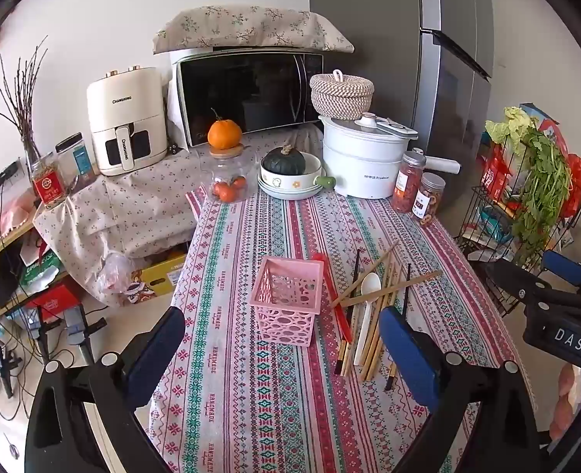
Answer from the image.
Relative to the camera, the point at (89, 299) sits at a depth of 26.4 in.
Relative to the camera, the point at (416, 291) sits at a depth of 14.8 in.
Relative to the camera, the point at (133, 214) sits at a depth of 22.8 in.
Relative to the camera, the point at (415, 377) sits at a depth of 2.8 in.
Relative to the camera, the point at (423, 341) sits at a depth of 3.0 in.
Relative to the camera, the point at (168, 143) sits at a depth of 24.6 in.
